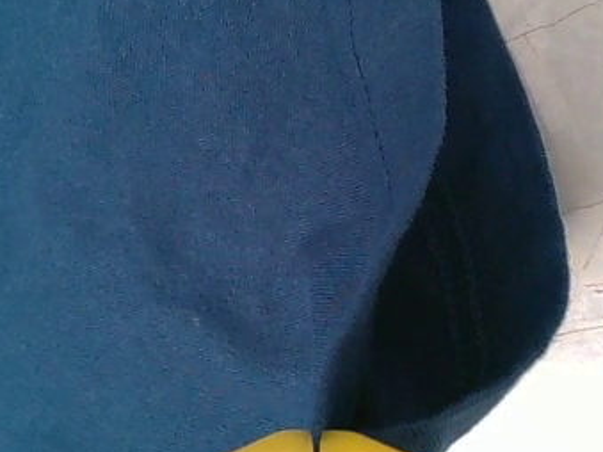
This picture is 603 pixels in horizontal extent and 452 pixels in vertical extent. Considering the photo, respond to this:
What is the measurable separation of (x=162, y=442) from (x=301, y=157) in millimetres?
80

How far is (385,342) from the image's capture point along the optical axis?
0.443 ft

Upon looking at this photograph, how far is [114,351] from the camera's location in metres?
0.169

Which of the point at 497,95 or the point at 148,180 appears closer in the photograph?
the point at 497,95

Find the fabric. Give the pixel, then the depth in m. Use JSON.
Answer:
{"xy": [64, 98], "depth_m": 0.159}

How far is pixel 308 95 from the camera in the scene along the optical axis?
0.444 feet

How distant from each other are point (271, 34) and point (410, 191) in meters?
0.041

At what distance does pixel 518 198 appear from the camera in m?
0.124

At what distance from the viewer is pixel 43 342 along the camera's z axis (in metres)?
0.179

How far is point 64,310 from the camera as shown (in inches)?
6.82

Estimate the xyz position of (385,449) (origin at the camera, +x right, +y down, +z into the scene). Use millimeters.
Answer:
(10, 27, 84)

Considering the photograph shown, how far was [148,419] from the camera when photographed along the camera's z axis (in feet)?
0.558

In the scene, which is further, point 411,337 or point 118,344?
point 118,344

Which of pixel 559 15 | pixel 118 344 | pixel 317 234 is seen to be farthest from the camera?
pixel 118 344

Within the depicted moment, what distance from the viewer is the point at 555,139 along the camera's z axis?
0.122 meters

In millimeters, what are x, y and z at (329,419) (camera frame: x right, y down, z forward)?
(4, 29, 107)

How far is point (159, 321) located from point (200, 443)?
0.031 meters
